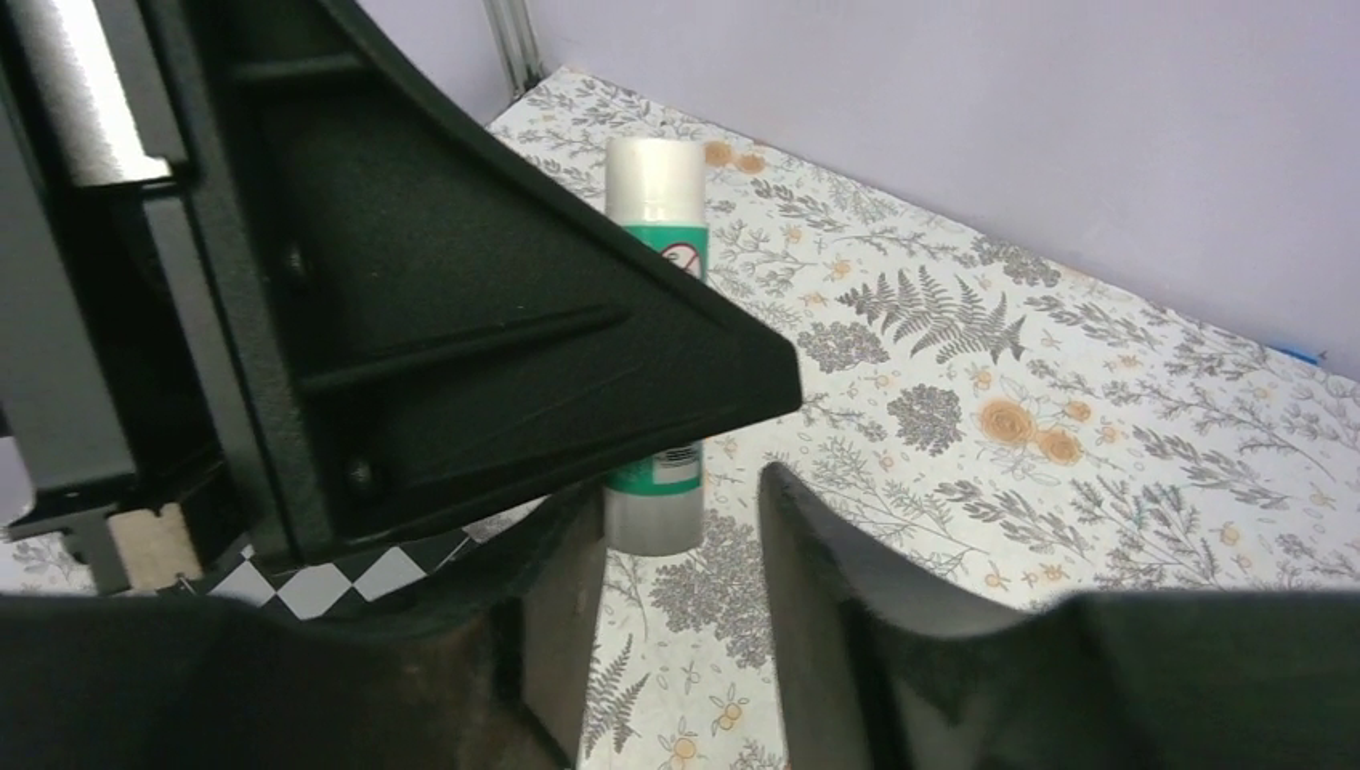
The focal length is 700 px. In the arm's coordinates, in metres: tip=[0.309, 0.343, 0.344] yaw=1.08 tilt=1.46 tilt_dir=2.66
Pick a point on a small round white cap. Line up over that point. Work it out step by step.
Small round white cap: at (653, 167)
Spot straight below the gripper: (682, 478)
Offset right in the picture ≈ -0.001 m
Offset up in the picture ≈ 0.029 m
Picture right, in the arm's axes = (cos(yaw), sin(yaw)) = (cos(1.08), sin(1.08)) = (0.471, 0.882)
Picture up, in the arm's axes = (-sin(yaw), cos(yaw)) = (-0.882, 0.471)
Move = offset right * picture right + offset up * picture up = -0.001 * (0.471, 0.882) + 0.029 * (-0.882, 0.471) = (-0.026, 0.013) m
New position = tip + move = (0.309, 0.343) + (-0.026, 0.013) = (0.283, 0.356) m
Length of the move = sqrt((-0.026)^2 + 0.013^2) = 0.029 m
Lined up already (within 0.02 m)? 0.029 >= 0.02, so no
